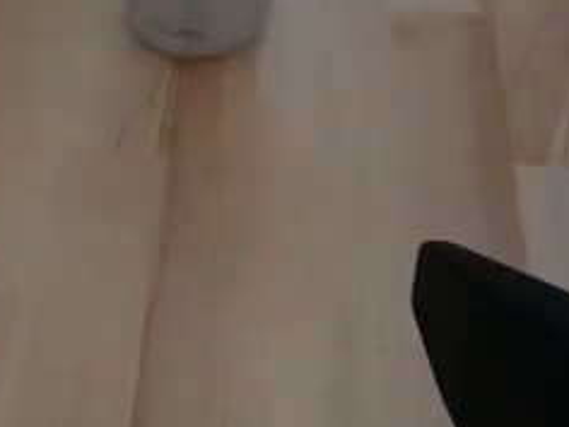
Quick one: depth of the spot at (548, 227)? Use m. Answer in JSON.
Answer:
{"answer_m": 0.324}
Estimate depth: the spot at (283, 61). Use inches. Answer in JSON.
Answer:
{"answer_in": 13.6}
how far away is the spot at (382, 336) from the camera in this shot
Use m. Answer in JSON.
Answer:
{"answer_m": 0.294}
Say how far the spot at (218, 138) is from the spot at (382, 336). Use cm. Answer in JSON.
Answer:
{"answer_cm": 10.0}
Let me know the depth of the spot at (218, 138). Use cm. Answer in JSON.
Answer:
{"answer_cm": 32.3}
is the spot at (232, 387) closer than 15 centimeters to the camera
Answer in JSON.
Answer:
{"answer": false}
